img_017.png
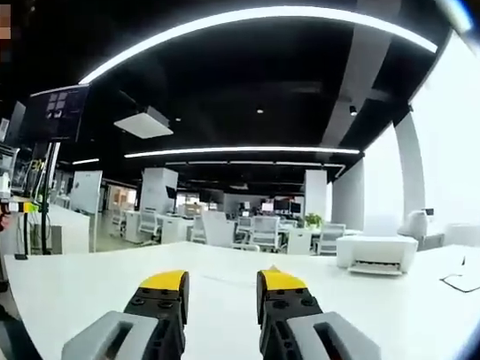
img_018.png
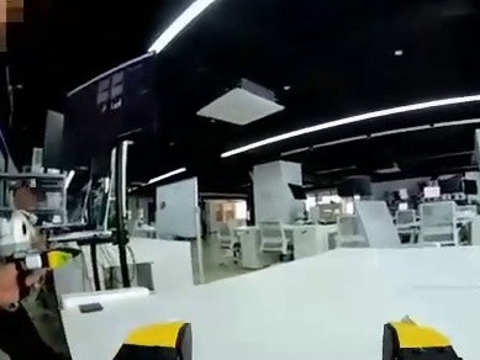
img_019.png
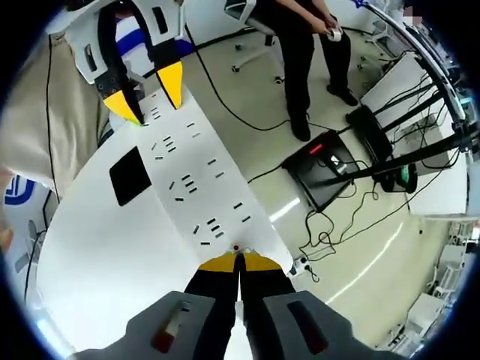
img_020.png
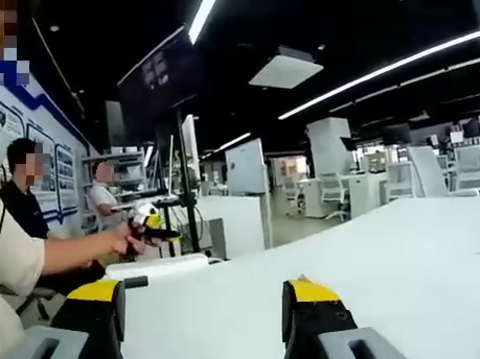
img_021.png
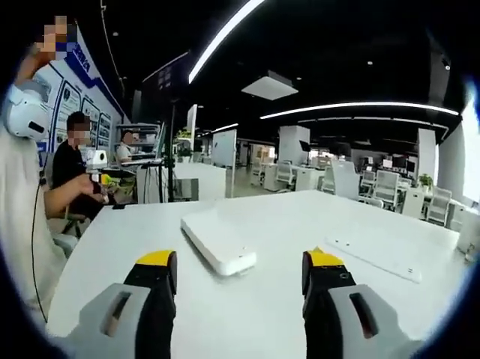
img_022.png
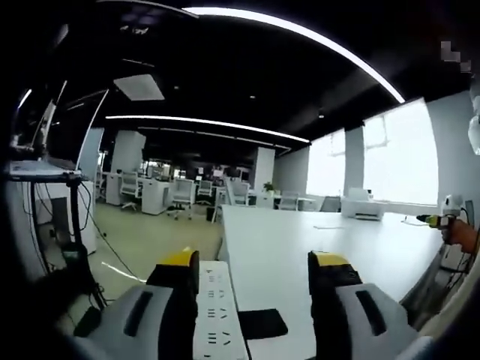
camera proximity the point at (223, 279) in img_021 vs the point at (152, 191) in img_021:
The point at (223, 279) in img_021
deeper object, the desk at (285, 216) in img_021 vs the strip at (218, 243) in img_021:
The desk
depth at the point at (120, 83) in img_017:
223 centimetres
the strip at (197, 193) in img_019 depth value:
13 centimetres
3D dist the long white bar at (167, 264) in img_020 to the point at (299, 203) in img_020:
461 centimetres
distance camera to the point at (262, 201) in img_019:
90 centimetres
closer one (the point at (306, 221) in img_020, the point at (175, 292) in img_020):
The point at (175, 292) in img_020
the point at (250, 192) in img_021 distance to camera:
415 centimetres
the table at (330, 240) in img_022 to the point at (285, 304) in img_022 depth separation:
34 centimetres
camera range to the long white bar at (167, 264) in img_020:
42 centimetres
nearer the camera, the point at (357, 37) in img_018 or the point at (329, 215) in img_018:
The point at (357, 37) in img_018
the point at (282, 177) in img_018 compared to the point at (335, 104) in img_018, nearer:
The point at (335, 104) in img_018
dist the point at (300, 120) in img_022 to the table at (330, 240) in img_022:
384 centimetres
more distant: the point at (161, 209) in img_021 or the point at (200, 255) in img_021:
The point at (161, 209) in img_021
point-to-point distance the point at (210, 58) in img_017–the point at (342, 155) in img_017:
434 centimetres
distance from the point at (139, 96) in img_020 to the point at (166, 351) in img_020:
108 centimetres
